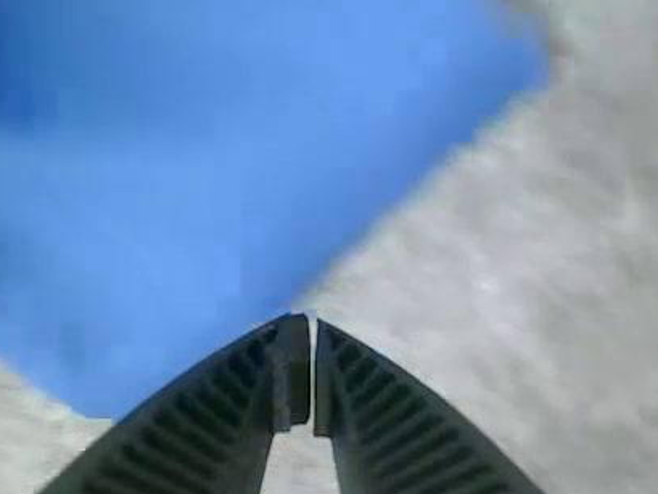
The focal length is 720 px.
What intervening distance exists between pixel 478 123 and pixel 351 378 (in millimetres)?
105

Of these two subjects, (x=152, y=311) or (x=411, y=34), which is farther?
(x=152, y=311)

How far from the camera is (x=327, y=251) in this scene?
0.215 meters

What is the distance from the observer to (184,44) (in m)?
0.191

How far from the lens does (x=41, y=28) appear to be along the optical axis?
0.623 ft

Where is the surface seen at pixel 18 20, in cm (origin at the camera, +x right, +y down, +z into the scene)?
(-8.0, -5.9, 18.9)

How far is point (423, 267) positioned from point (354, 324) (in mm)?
28

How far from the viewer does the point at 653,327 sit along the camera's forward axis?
0.730ft

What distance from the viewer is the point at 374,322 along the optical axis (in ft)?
0.735

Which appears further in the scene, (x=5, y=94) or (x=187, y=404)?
(x=5, y=94)

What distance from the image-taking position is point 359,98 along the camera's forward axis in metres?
0.196

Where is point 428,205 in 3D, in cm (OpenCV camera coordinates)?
(2.9, -1.2, 20.8)

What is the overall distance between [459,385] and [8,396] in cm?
14.2

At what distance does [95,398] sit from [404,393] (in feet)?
0.495

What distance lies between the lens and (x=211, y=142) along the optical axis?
0.201 metres

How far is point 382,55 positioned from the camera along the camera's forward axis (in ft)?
0.626

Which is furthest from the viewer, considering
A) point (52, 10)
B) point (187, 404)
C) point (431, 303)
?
point (431, 303)

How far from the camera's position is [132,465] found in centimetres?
9.3

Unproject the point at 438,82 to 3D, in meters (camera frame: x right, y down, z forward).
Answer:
(0.030, -0.044, 0.194)

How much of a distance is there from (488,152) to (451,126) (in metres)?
0.013

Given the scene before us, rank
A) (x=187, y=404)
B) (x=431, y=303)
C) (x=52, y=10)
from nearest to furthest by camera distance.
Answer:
(x=187, y=404) → (x=52, y=10) → (x=431, y=303)

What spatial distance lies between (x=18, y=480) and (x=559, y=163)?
7.91 inches
